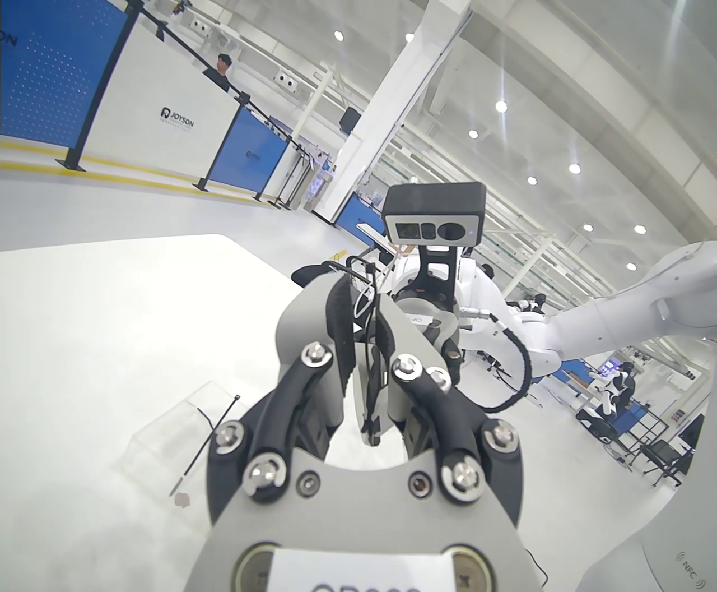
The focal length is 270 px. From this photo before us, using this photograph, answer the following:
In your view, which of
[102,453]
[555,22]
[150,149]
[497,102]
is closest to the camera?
[102,453]

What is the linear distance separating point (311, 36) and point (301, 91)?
90.4cm

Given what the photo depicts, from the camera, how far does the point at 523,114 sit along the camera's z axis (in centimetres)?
391.4

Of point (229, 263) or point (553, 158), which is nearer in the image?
point (229, 263)

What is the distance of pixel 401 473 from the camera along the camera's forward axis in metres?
0.061

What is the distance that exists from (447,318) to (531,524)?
2166 mm

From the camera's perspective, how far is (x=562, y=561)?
1.371m

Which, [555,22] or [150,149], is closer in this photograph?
[150,149]

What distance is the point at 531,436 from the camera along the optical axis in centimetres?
255.2

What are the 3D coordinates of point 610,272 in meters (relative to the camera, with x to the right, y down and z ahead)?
(4.470, -0.423, 4.651)

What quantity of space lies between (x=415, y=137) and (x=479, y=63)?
165.6 cm

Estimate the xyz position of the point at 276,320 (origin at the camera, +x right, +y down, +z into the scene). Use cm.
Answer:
(-17.3, 4.9, 52.7)

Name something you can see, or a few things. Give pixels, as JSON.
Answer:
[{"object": "strand", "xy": [368, 359]}, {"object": "tie", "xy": [209, 437]}]

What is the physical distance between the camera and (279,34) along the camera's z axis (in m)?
4.197

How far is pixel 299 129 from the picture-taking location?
453.5 cm

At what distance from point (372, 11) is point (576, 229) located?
4.900 metres

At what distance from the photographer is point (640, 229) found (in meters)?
3.970

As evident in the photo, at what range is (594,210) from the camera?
426.9 centimetres
